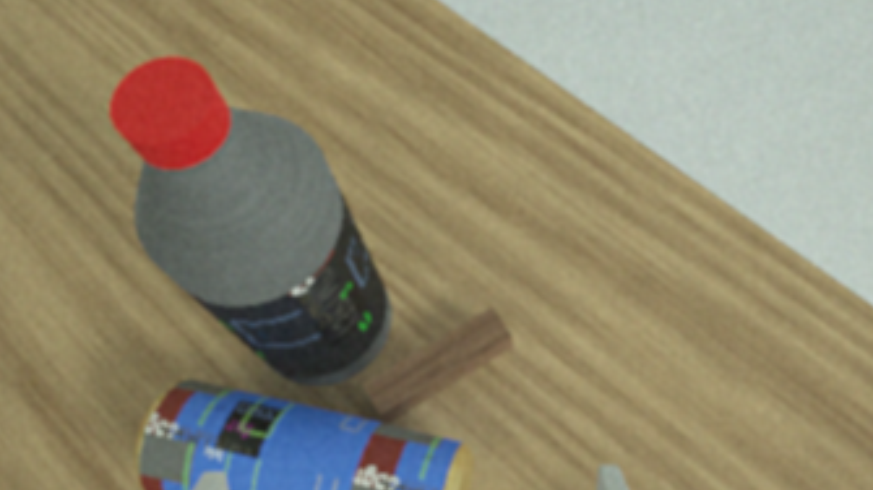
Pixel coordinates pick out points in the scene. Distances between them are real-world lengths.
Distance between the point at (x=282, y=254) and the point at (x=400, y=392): 111 mm
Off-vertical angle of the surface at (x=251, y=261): 31 degrees
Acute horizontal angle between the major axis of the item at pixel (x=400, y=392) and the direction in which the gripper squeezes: 31 degrees
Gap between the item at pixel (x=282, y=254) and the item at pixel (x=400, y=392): 12 mm
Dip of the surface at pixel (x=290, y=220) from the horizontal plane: 58 degrees
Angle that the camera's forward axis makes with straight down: 27 degrees
